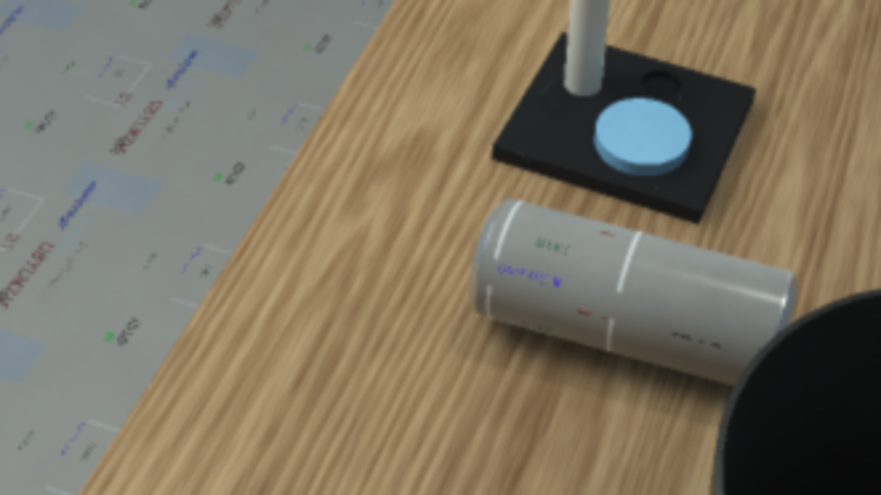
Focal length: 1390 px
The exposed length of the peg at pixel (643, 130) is 0.8 cm.
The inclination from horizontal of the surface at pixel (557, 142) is 0°.
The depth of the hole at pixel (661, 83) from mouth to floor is 0.5 cm.
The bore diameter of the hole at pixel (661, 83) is 2.1 cm.
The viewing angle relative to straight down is 42°.
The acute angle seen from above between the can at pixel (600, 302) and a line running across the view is 20°.
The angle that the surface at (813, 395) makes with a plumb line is 4°.
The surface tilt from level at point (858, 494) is 86°.
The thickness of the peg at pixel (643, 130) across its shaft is 4.6 cm.
